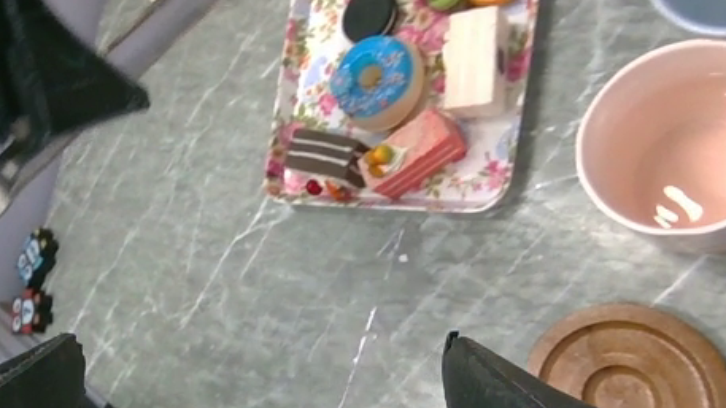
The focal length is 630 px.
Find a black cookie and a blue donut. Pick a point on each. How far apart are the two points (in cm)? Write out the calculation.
Black cookie: at (374, 10), depth: about 47.6 cm
Blue donut: at (380, 54), depth: about 44.4 cm
Offset in the image plane: about 4.5 cm
Depth offset = 47.6 - 44.4 = 3.2 cm
Distance = sqrt(offset in the image plane^2 + depth offset^2) = sqrt(4.5^2 + 3.2^2) = 5.5 cm
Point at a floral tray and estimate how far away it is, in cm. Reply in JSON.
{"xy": [472, 184], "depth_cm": 42.2}
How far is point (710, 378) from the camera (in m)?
0.317
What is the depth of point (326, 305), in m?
0.495
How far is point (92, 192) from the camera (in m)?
0.735
